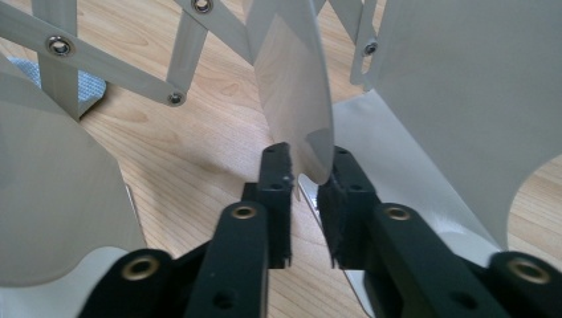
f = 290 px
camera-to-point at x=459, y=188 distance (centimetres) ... 17.4
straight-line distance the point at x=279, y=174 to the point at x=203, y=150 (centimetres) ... 13.1
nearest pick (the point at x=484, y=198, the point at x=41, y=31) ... point at x=41, y=31
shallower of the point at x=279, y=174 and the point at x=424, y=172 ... point at x=279, y=174
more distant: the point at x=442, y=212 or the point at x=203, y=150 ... point at x=203, y=150
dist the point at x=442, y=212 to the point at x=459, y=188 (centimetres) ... 1.8
